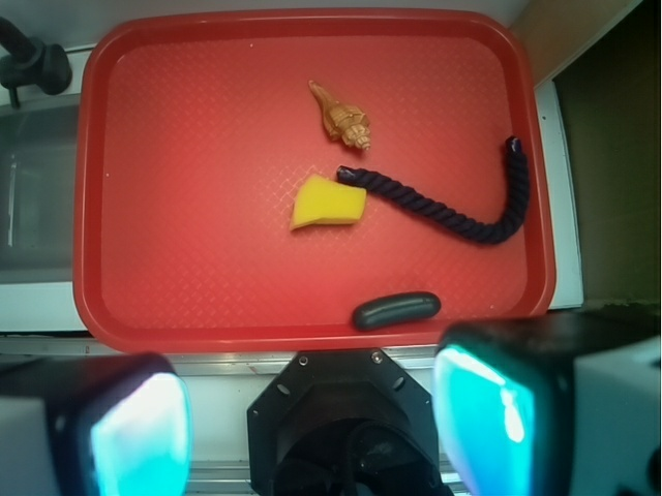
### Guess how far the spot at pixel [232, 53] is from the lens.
30.5 cm

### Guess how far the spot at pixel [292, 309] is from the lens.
29.0 cm

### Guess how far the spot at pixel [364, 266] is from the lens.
29.5 cm

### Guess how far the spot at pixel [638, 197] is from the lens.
24.5 cm

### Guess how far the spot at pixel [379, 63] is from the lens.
30.9 cm

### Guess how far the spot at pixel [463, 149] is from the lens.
30.7 cm

